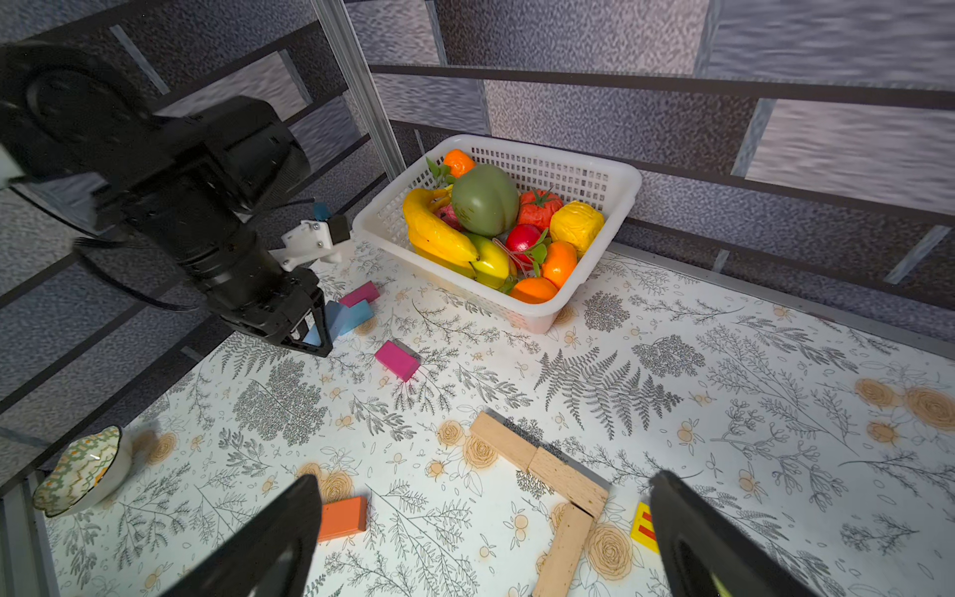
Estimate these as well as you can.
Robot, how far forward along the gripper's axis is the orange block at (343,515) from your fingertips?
To be level with the orange block at (343,515), the gripper must still advance 15.5 centimetres.

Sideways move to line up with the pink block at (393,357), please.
The left-right offset of the pink block at (393,357) with respect to the end effector is 12.5 centimetres to the left.

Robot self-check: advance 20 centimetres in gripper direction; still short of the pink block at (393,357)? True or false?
True.

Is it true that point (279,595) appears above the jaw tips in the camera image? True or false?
False.

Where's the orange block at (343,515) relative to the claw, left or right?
Relative to my fingers, the orange block at (343,515) is on my left.

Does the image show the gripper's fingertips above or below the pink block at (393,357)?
The gripper's fingertips appear below the pink block at (393,357) in the image.

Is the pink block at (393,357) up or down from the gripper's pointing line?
To aim directly at the pink block at (393,357), the end effector must shift, in its own frame, down.

